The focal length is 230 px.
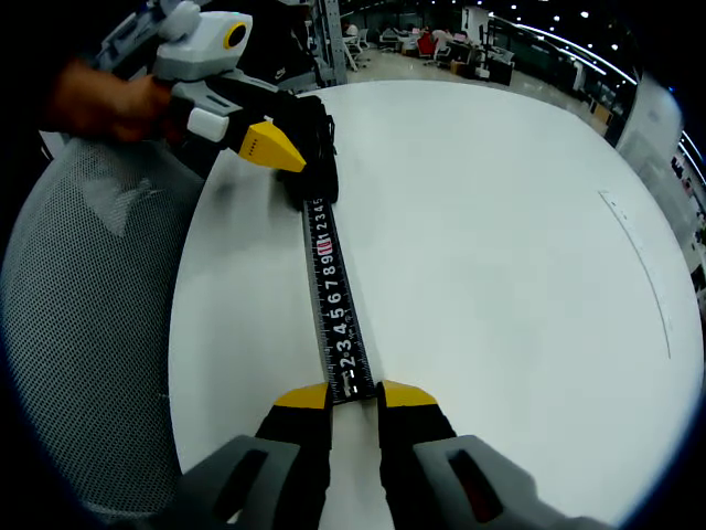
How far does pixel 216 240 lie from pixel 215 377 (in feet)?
0.423

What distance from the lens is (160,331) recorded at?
163mm

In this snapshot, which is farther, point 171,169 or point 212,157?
point 212,157

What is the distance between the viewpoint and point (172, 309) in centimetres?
16.4

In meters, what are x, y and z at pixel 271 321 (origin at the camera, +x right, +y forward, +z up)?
(-0.058, 0.153, -0.033)

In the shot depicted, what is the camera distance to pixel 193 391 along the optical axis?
129 mm

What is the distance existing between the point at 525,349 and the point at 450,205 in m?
0.135

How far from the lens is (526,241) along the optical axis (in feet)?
0.546

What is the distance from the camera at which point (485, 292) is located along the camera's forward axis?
149 millimetres

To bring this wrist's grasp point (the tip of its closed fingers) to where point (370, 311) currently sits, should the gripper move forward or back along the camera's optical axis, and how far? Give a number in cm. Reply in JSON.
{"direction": "forward", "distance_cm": 2.5}

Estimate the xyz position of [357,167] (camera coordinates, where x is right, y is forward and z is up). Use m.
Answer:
(0.002, 0.226, 0.112)

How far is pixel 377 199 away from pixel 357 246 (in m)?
0.055

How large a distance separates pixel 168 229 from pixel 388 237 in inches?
9.73

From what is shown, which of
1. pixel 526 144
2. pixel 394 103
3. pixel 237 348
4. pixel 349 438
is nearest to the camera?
pixel 349 438

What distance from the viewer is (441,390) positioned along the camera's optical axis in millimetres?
122

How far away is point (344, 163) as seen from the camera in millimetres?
232

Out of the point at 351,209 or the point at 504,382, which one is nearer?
the point at 504,382

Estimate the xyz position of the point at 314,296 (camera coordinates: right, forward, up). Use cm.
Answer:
(-2.7, 15.1, -1.5)

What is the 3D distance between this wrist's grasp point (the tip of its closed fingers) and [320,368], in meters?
0.028

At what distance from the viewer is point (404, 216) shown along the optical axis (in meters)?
0.187

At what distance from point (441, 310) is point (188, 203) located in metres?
0.312

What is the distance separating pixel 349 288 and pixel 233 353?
9.6 cm

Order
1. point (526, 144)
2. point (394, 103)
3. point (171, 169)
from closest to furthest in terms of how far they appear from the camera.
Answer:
1. point (171, 169)
2. point (526, 144)
3. point (394, 103)

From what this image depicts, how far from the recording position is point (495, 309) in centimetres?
14.2

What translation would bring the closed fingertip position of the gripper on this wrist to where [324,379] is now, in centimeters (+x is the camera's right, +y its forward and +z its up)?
(-2.3, 0.6, -0.2)

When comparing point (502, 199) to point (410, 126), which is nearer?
point (502, 199)

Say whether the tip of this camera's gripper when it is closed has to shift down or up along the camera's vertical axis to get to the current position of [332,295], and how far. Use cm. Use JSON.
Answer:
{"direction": "up", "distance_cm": 4.8}
